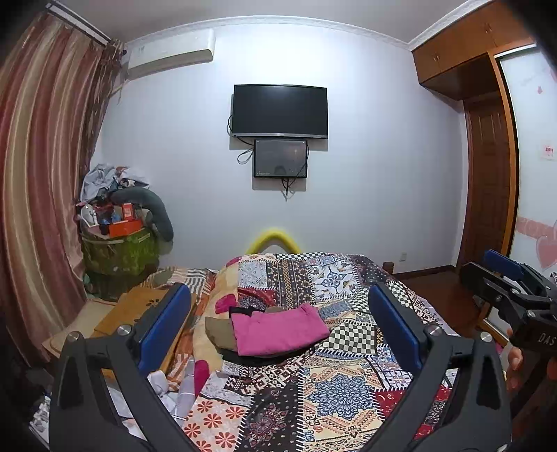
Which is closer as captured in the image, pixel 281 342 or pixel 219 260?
pixel 281 342

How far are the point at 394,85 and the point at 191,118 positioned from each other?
186.3 centimetres

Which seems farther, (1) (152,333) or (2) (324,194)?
(2) (324,194)

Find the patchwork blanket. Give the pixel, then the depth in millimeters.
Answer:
(334, 389), 320 millimeters

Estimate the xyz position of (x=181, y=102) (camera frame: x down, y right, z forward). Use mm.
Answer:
(-1015, -812, 1439)

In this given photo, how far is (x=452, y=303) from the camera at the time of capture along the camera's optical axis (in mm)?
1368

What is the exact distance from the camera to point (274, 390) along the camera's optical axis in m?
0.37

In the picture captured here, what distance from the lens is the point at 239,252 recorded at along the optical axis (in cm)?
172.7

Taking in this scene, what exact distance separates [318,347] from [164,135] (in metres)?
1.80

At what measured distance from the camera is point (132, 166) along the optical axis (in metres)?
1.51

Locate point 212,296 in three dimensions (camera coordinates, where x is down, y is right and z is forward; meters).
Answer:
(0.310, -0.290, 0.856)

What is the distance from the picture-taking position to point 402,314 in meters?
0.08

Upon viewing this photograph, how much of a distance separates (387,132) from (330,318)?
168.9 cm

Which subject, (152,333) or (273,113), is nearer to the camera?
(152,333)

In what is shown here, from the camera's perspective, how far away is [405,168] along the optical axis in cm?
168.3

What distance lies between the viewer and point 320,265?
3.184 feet

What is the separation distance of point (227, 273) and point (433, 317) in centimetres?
88.0

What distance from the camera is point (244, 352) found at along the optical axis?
489 millimetres
